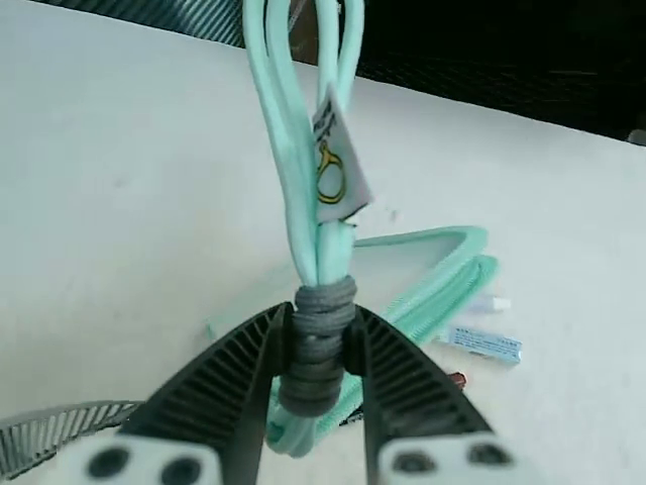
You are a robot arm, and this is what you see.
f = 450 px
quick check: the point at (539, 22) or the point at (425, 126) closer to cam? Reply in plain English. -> The point at (425, 126), by the look of it.
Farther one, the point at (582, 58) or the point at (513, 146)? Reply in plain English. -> It would be the point at (582, 58).
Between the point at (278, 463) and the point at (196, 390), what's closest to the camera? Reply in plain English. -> That's the point at (196, 390).
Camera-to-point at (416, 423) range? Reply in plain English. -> 0.085 m or so.
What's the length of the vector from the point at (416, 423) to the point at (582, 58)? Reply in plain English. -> About 0.593 m.
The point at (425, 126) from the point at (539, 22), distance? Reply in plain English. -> That's roughly 0.213 m.
